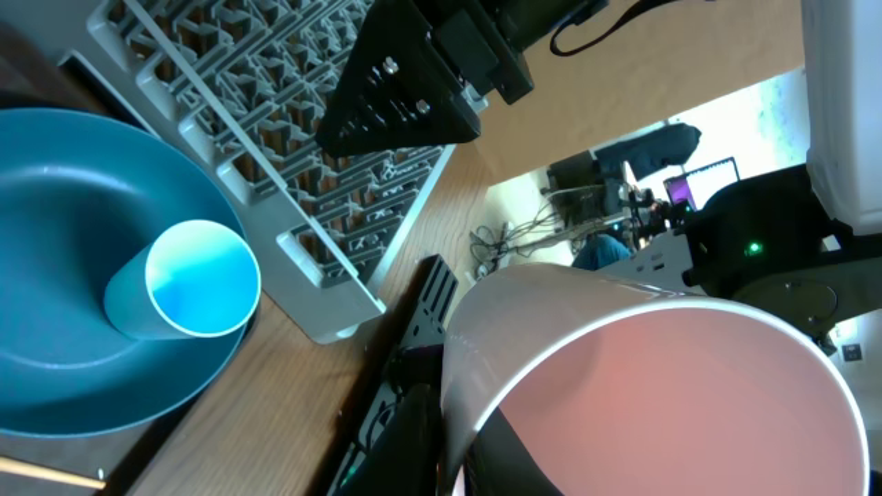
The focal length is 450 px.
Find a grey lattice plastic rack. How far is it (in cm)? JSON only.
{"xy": [218, 68], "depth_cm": 41.3}
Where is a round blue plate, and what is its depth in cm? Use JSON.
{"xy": [99, 185], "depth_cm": 31.6}
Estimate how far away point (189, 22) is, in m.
0.406
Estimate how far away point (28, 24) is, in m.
0.299
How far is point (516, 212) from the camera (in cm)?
320.2
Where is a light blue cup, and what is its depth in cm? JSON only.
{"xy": [182, 294], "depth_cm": 32.9}
